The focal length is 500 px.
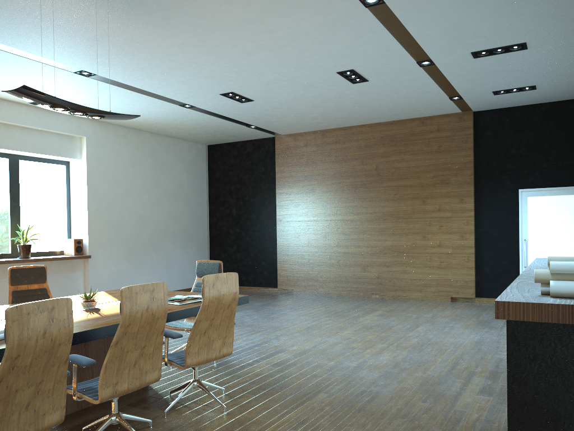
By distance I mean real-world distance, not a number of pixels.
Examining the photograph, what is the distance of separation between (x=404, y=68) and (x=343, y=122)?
3408 mm

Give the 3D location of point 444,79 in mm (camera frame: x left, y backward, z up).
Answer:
(-2406, -7573, 2415)

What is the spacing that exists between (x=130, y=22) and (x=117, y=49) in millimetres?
851

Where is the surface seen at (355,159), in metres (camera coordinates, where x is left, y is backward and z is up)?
(-1.48, -10.76, 1.72)

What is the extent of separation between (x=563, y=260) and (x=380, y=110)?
834 cm

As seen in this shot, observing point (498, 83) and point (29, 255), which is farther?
point (29, 255)

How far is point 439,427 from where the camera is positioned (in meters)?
3.62

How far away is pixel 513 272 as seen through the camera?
936cm

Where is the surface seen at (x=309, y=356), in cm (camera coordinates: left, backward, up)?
(-26, -574, -137)

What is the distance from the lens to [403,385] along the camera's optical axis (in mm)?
4630

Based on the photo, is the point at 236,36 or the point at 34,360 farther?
the point at 236,36

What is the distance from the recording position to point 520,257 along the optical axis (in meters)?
9.28

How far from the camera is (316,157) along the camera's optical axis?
441 inches

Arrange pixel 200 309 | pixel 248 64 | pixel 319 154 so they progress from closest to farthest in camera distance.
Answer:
pixel 200 309 → pixel 248 64 → pixel 319 154

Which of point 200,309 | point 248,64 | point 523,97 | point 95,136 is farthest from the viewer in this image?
point 95,136

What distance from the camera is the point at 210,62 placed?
21.6 ft

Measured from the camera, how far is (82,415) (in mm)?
3994

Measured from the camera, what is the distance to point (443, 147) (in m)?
9.85

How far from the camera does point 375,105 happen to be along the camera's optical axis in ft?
29.6

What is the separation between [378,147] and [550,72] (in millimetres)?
3793

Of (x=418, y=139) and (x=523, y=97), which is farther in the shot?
(x=418, y=139)

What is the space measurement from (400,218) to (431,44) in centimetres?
467

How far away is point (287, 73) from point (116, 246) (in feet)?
17.6
